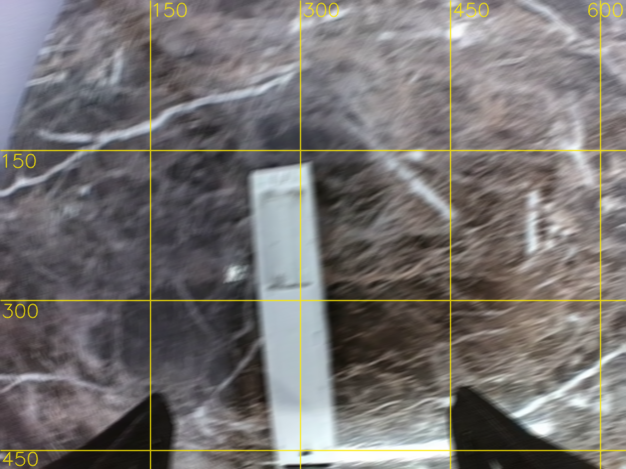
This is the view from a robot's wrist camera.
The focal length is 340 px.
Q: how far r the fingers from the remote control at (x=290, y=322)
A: Roughly 5.9cm.
